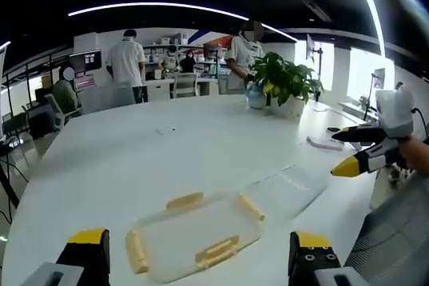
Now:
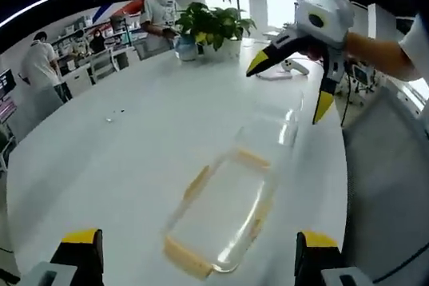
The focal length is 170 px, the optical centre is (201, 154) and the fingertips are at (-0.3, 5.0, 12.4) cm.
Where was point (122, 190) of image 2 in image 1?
[133, 184]
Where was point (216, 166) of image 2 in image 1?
[213, 200]
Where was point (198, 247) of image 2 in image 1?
[150, 249]
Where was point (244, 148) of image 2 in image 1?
[246, 198]
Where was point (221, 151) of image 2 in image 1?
[226, 190]
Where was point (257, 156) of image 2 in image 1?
[256, 207]
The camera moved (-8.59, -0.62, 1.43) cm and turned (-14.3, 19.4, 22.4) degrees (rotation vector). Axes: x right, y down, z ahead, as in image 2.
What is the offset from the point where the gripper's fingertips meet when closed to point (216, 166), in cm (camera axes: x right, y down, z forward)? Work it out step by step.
Match in image 1: (213, 200)
Lens distortion: small
Corrected for the turn = (213, 200) rotated by (14.3, -19.4, -22.4) degrees = (165, 161)
Parallax in x = 165 - 216 = -51 px
Pixels from centre = 165 - 201 = -36 px
Depth = (focal length * move right - pixels from centre * move ahead) / parallax = (170 * (-8.59) - (-36) * 1.43) / (-51) = (-1460.3 - (-51.48)) / (-51) = -1408.82 / (-51) = 27.6 cm
Right of the camera = (x - centre x) * depth / focal length = (216 - 201) * 27.6 / 170 = 2.4 cm
Down from the camera = (y - centre y) * depth / focal length = (166 - 154) * 27.6 / 170 = 1.9 cm
From the fingertips = (right, down, depth) - fingertips = (2.4, 1.9, 27.6) - (-0.3, 5.0, 12.4) = (2.7, -3.1, 15.2) cm
If I closed now, would that point be between the fingertips? no
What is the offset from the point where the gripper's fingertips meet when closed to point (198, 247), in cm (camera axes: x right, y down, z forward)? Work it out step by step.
Match in image 1: (150, 249)
Lens distortion: significant, but it mostly cancels in the depth
Corrected for the turn = (150, 249) rotated by (14.3, -19.4, -22.4) degrees = (125, 231)
Parallax in x = 125 - 198 = -73 px
Pixels from centre = 125 - 201 = -76 px
Depth = (focal length * move right - pixels from centre * move ahead) / parallax = (170 * (-8.59) - (-76) * 1.43) / (-73) = (-1460.3 - (-108.68)) / (-73) = -1351.62 / (-73) = 18.5 cm
Right of the camera ~ -0.4 cm
Down from the camera ~ 11.4 cm
From the fingertips = (right, down, depth) - fingertips = (-0.4, 11.4, 18.5) - (-0.3, 5.0, 12.4) = (-0.1, 6.4, 6.1) cm
If I closed now, would that point be between the fingertips? no
